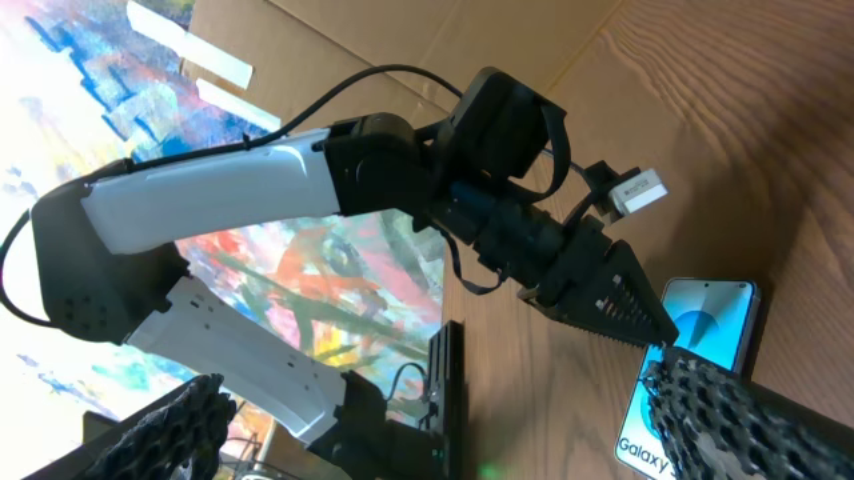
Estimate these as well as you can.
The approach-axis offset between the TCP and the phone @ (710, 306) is 18.3 cm.
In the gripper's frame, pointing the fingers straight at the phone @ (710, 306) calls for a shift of 20.0 cm to the right and 9.7 cm down.
